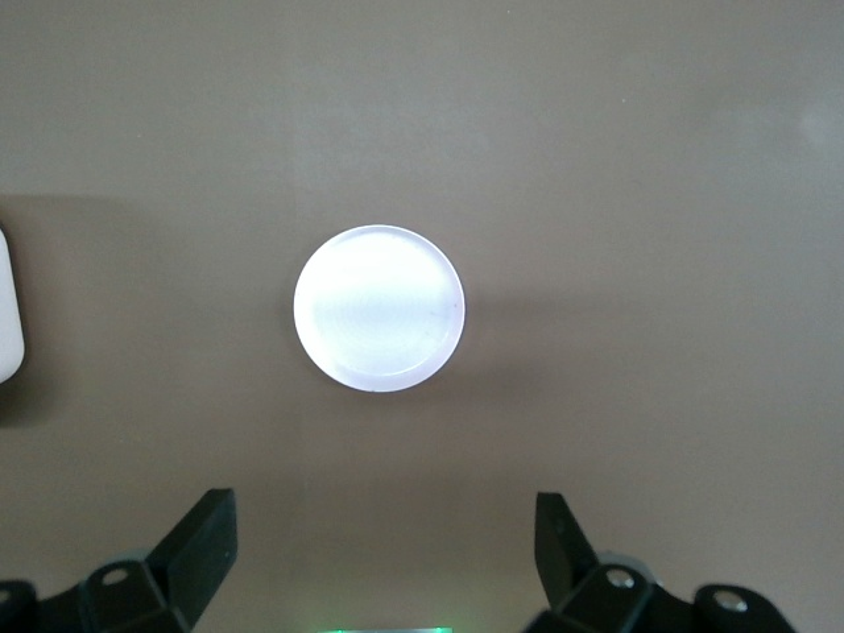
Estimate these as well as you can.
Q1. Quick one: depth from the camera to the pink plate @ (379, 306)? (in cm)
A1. Approximately 57.0 centimetres.

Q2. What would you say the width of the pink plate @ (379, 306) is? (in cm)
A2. That'd be about 18.6 centimetres.

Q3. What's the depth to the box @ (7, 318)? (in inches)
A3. Approximately 20.7 inches.

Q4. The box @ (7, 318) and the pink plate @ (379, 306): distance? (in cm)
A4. About 38.6 centimetres.

